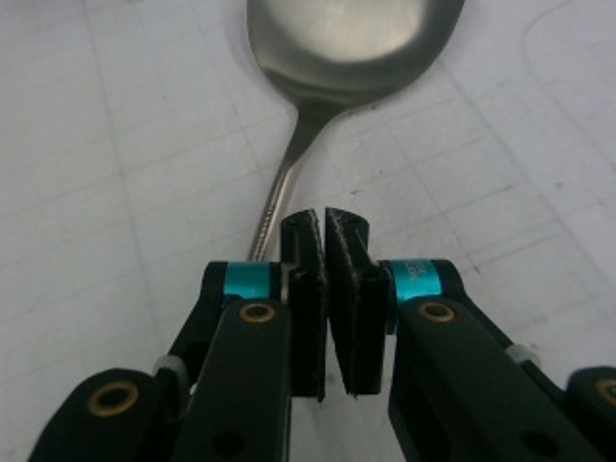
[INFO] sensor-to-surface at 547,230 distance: 130 mm
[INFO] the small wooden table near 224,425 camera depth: not visible
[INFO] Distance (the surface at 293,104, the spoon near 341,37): 31 mm
